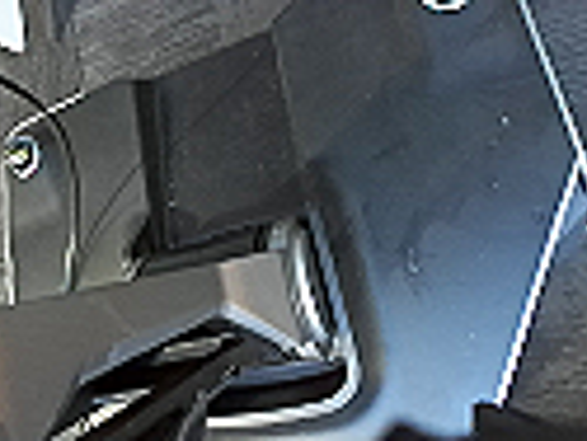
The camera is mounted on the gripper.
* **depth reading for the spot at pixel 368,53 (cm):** 42.6
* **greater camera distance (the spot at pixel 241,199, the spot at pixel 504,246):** spot at pixel 241,199
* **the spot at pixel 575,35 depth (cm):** 41.7
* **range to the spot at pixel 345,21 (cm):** 43.8
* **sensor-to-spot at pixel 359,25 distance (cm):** 43.2
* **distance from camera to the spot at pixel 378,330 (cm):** 38.8
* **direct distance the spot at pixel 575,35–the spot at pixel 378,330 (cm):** 34.7
